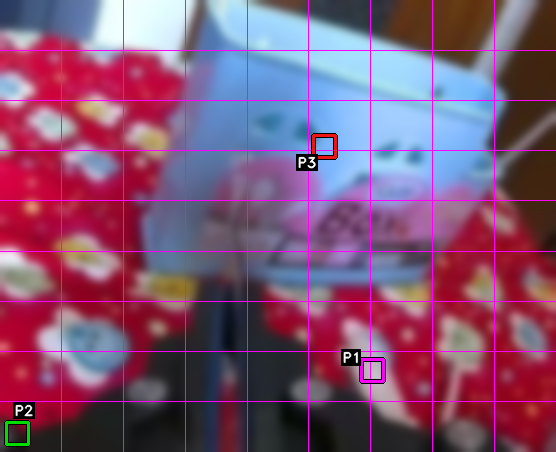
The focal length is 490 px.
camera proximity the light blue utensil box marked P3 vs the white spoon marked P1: light blue utensil box
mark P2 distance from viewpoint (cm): 6.7
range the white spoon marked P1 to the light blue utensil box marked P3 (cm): 12.2
